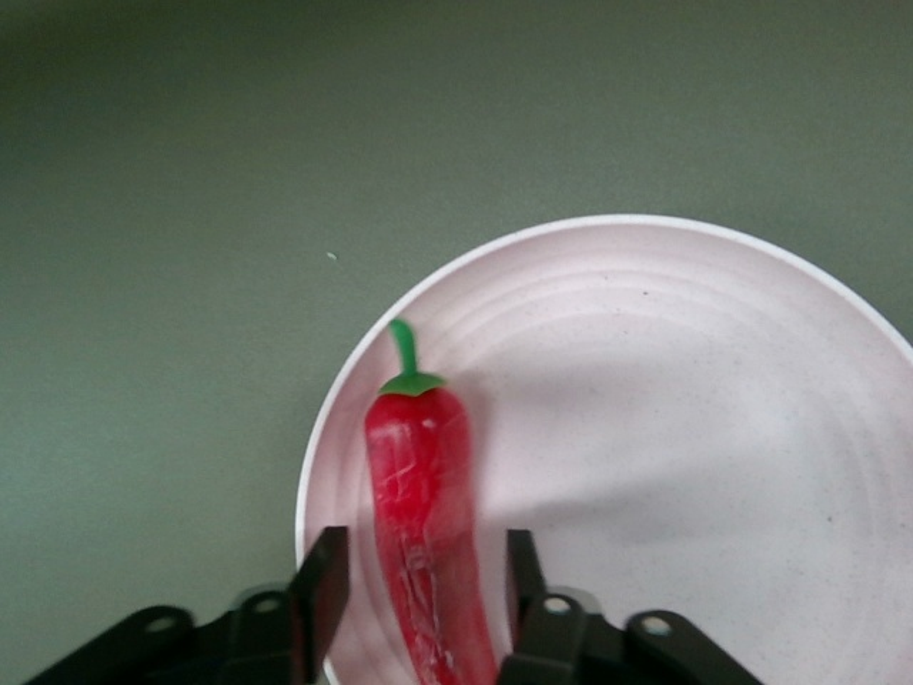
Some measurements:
Tell me if the tool tip is pointed at the plate at (685, 430) with no more than 0.04 meters of miss. no
What's the left-right, up-down, front-back correction to get the jaws on the red chili pepper at (422, 491)? Give it in metres. 0.001 to the left / 0.021 up / 0.001 back
Forward distance along the approach axis, fingertips to the plate at (685, 430)? Give it in metres. Leave out the unit. 0.013
